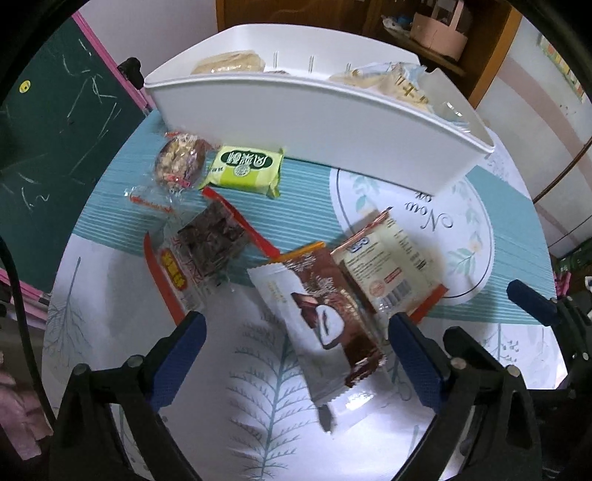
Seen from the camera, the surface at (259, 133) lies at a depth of 169 millimeters.
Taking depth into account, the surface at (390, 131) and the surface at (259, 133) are 104 millimeters apart.
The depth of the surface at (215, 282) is 145 millimeters.
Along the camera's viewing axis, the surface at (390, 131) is 139 millimeters out.
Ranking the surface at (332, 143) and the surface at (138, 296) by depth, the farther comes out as the surface at (332, 143).
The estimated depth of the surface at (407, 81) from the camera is 148 millimeters.
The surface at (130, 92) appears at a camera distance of 334 millimeters.
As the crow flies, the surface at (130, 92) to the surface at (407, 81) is 573 millimeters.
